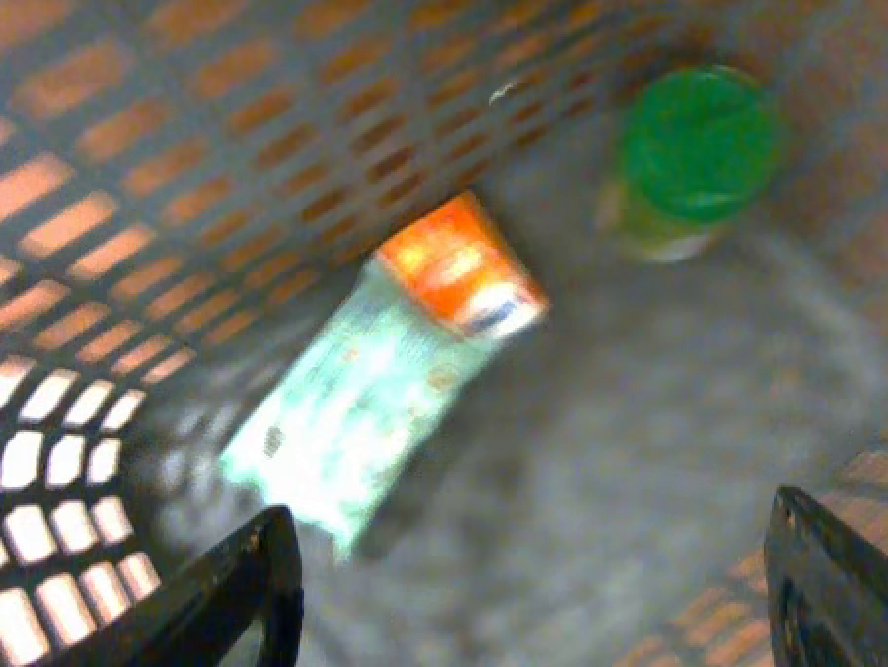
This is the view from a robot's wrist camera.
(1) If the orange snack packet seen at (448, 261) were nudged slightly rightward in the image, would it get farther sideways from the green jar?
Solution: no
(2) Would lifting the green jar straight up in the picture leave it on the right side of the image?
Solution: yes
